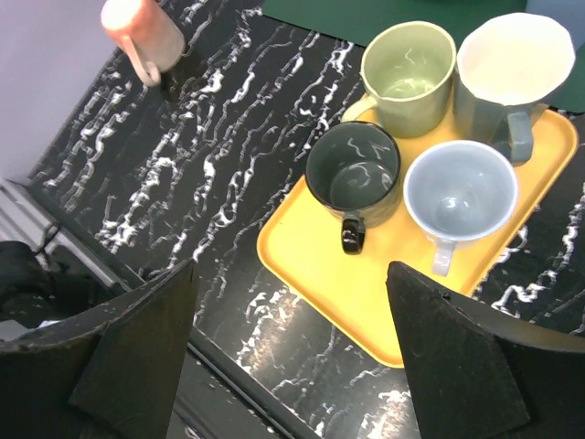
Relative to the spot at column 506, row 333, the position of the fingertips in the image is higher.
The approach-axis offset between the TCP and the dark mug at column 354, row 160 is 0.23 meters.
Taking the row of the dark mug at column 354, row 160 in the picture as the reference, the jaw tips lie below it.
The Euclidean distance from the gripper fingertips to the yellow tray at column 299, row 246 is 0.27 meters.
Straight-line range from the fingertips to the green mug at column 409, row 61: 0.32 meters.
